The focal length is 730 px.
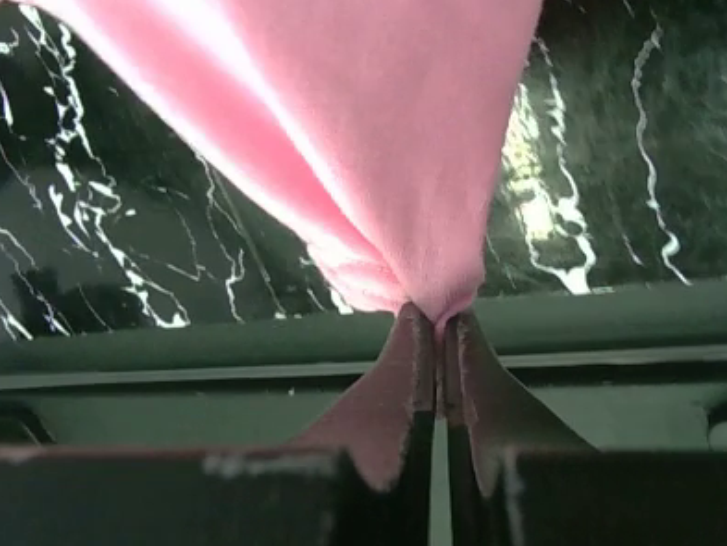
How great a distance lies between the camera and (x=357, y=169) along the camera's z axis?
16.0cm

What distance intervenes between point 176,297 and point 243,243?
0.201 feet

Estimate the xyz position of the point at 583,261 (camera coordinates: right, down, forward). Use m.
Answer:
(0.078, -0.004, 0.252)

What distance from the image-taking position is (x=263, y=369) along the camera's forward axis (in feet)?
1.215

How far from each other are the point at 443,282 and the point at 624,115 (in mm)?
107

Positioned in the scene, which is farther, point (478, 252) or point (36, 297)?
point (36, 297)

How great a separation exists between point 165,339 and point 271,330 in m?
0.072

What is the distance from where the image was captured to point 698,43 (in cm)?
19.5

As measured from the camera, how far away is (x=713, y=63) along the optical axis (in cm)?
19.6

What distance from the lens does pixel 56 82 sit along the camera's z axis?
0.319 m

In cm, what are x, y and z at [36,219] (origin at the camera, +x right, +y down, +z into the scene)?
(-16.2, -2.7, 37.9)

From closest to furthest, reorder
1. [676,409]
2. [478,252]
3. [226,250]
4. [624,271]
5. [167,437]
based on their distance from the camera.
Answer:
[478,252]
[624,271]
[676,409]
[226,250]
[167,437]

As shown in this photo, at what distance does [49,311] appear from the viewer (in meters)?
0.421

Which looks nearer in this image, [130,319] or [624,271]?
[624,271]

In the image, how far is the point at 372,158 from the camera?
161mm

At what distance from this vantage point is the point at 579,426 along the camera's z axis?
0.963 feet

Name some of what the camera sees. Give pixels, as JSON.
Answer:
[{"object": "pink cloth", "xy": [313, 19]}]

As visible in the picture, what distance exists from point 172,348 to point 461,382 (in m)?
0.312
